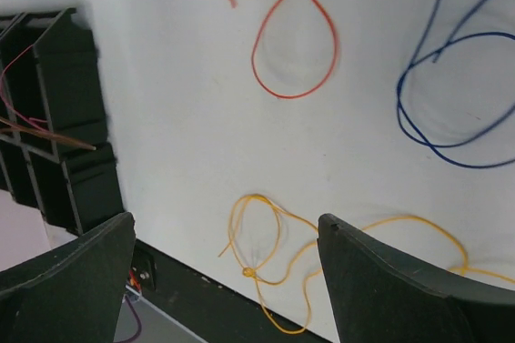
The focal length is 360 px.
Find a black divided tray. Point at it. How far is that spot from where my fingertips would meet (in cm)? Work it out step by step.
Where the fingertips would meet: pixel (225, 218), depth ≈ 14.9 cm
Black divided tray: pixel (51, 85), depth ≈ 41.3 cm
Forward = object depth - fingertip depth = 41.3 - 14.9 = 26.4 cm
Right of the fingertips ≈ -20.5 cm
Down from the fingertips ≈ -12.5 cm
Total distance = sqrt(forward^2 + right^2 + down^2) = sqrt(26.4^2 + (-20.5)^2 + (-12.5)^2) = 35.7 cm
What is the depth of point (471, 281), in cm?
7.8
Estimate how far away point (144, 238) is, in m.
0.546
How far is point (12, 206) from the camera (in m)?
0.762
